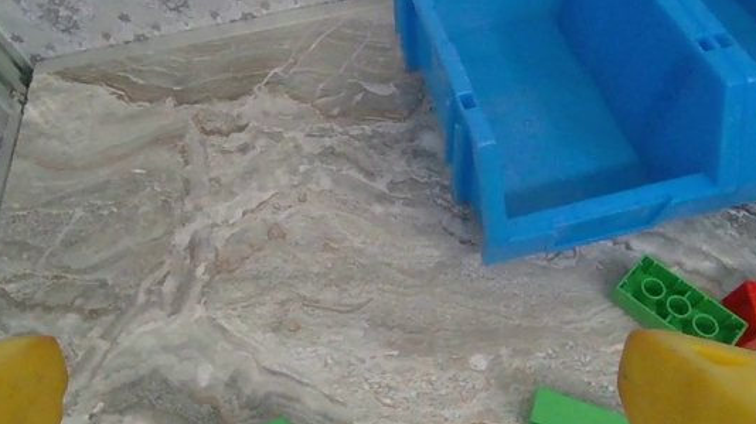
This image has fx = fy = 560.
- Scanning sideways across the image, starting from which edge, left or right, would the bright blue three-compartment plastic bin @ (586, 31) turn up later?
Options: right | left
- left
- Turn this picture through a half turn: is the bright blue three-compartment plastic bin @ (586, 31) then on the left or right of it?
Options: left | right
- left
